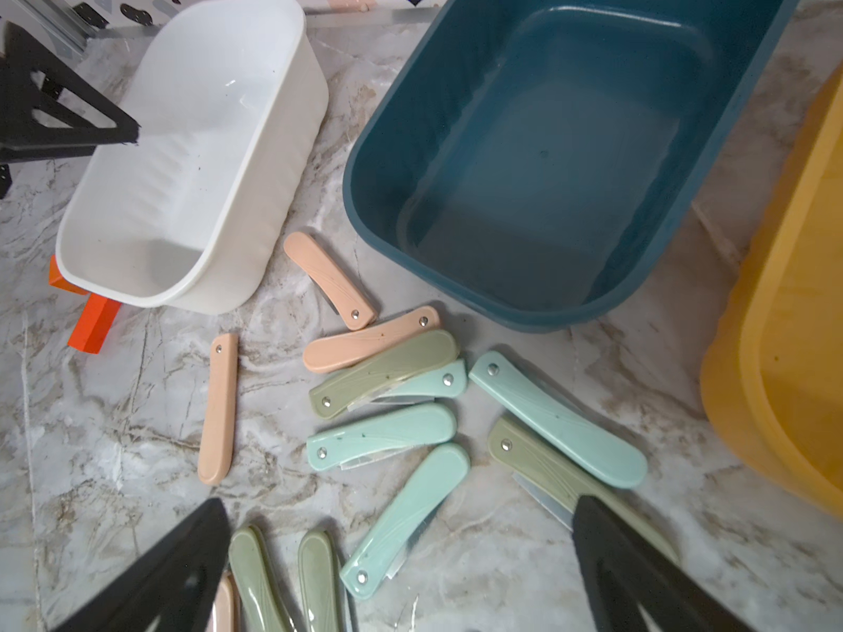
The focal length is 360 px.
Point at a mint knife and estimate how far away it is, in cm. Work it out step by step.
Position in the image: (409, 514)
Edge pixels: (352, 593), (459, 446)
Span in the image = sqrt((459 - 352)^2 + (593 - 446)^2) = 182 px
True span ≈ 9.9 cm
Depth = focal length * true span / span in the image = 360 * 9.9 / 182 = 19.6 cm
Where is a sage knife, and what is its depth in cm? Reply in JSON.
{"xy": [533, 464], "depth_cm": 18.8}
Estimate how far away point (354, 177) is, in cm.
20.4
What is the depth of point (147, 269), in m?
0.33
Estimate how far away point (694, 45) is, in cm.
22.5
